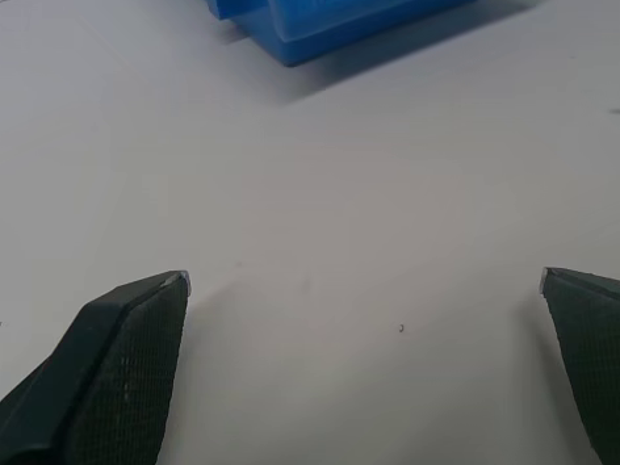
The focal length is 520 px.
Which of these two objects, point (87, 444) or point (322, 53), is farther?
point (322, 53)

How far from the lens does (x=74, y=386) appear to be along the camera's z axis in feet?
0.20

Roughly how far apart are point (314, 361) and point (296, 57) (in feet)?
0.39

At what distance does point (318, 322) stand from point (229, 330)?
0.78 inches

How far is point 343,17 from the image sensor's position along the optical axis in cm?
15.6

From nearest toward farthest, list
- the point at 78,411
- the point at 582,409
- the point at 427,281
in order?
the point at 78,411
the point at 582,409
the point at 427,281

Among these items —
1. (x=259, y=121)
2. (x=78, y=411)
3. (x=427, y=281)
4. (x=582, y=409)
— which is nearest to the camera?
(x=78, y=411)

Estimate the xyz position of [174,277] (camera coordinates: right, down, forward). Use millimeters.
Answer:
(-25, 8, 95)

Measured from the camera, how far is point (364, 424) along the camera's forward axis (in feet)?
0.33

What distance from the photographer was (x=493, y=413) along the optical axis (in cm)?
9.9

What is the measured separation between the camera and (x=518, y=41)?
193 millimetres

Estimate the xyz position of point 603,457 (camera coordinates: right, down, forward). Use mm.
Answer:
(45, 35, 77)

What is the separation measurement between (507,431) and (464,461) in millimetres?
11

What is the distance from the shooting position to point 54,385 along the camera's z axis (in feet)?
0.21

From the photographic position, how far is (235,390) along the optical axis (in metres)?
0.10

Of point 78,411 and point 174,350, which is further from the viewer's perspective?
point 174,350

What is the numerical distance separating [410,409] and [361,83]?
11.9cm

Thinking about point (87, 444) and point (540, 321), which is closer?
point (87, 444)

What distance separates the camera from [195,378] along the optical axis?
107 millimetres

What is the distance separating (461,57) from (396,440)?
5.69 inches

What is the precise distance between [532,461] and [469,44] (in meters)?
0.15

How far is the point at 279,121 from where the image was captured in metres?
0.17

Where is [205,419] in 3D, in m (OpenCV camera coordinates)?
(-0.020, 0.037, 0.101)
